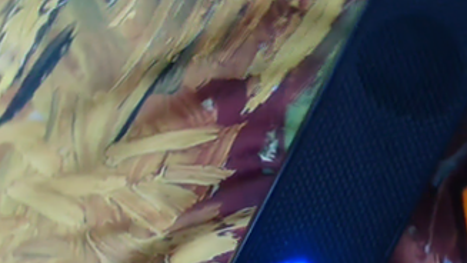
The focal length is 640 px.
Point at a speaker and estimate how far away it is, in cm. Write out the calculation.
Pixel: (432, 32)
Edges: (306, 121), (428, 185)
Size in the image = √((428 - 306)² + (185 - 121)²) = 138 px
Actual size ≈ 5.7 cm
Distance = focal length · actual size / size in the image = 640 · 5.7 / 138 = 26.4 cm
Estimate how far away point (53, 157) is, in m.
0.330
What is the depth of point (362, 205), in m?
0.271
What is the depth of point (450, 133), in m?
0.269
